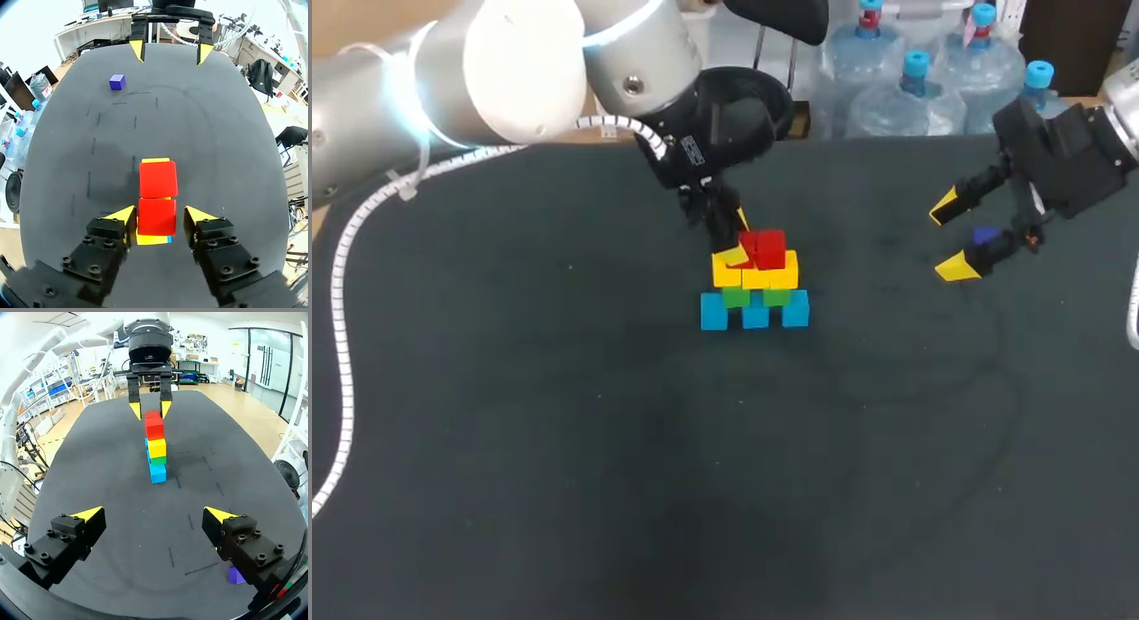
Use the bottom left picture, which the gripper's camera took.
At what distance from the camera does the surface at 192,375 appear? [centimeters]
329 cm
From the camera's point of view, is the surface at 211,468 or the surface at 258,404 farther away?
The surface at 258,404
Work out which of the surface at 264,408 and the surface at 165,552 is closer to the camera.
The surface at 165,552
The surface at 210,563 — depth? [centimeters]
16 cm
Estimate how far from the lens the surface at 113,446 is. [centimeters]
38 cm
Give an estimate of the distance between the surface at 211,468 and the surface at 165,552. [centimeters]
21 cm
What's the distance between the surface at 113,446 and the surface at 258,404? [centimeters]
383 cm
